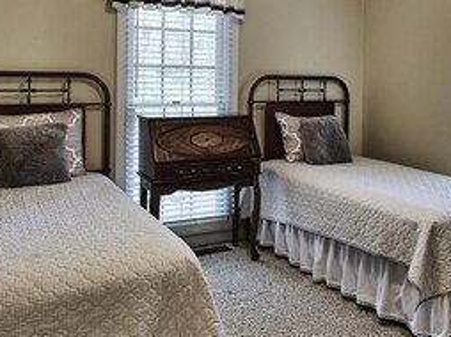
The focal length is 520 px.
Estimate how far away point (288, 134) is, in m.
4.08
